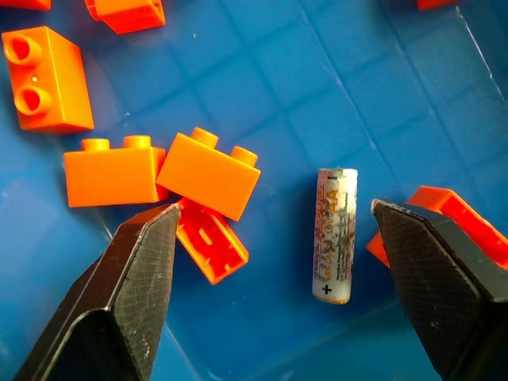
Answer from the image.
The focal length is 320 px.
Compute the depth of the battery in camera coordinates. Measure in cm.
11
Is the battery more than 2.7 centimeters in width? True or false?
False.
